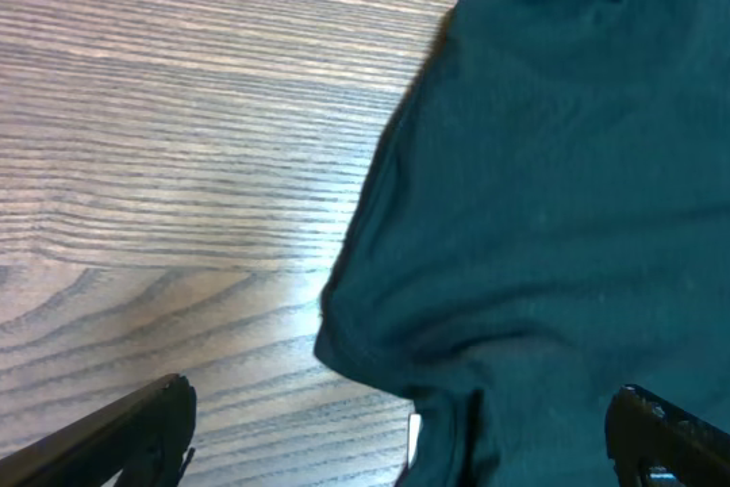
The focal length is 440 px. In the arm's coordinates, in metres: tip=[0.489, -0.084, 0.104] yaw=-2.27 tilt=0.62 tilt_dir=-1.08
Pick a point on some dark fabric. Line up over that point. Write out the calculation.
Dark fabric: at (590, 248)
Where the gripper would land: (341, 343)
Offset right in the picture: about 0.133 m
Offset up in the picture: about 0.049 m
Picture right, in the arm's axes = (cos(yaw), sin(yaw)) = (cos(-2.27), sin(-2.27)) = (-0.644, -0.765)
Picture up, in the arm's axes = (-sin(yaw), cos(yaw)) = (0.765, -0.644)
Move = offset right * picture right + offset up * picture up = 0.133 * (-0.644, -0.765) + 0.049 * (0.765, -0.644) = (-0.048, -0.133) m
Goal = tip + move = (0.489, -0.084) + (-0.048, -0.133) = (0.441, -0.217) m
Distance to move = sqrt((-0.048)^2 + (-0.133)^2) = 0.141 m
Lined up before the move (within 0.02 m)? 0.141 >= 0.02, so no
